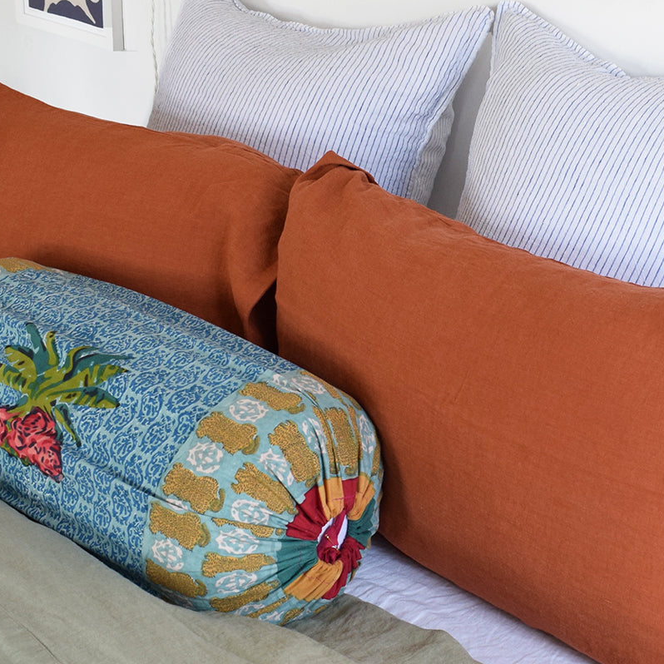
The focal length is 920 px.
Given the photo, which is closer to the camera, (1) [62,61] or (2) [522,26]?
(2) [522,26]

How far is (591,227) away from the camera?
952mm

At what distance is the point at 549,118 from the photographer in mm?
1005

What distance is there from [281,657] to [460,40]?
0.79 m

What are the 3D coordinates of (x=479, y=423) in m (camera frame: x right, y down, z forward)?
(0.12, 0.07, 0.75)

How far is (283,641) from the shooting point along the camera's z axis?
0.70 meters

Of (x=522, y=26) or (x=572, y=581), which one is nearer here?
(x=572, y=581)

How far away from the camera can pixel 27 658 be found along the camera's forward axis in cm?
66

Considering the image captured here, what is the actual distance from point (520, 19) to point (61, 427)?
0.74 meters

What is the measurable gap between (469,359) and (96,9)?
4.68ft

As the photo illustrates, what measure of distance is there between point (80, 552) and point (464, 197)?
0.59m

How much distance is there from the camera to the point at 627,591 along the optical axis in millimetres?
701

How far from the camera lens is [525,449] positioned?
72 cm

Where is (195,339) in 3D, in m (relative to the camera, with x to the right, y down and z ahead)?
(-0.12, 0.01, 0.84)

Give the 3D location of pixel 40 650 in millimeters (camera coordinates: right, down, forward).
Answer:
(-212, 231, 668)

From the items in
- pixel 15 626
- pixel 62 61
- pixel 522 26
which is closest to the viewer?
pixel 15 626

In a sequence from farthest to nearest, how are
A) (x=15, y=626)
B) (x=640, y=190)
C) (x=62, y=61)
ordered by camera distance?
(x=62, y=61), (x=640, y=190), (x=15, y=626)

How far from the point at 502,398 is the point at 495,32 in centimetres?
62

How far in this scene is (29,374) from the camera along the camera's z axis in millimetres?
833

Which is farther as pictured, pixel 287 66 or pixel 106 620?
pixel 287 66

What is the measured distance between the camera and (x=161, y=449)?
2.44 ft

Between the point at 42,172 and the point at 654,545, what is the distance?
796 mm

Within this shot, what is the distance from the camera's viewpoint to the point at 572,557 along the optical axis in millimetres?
718
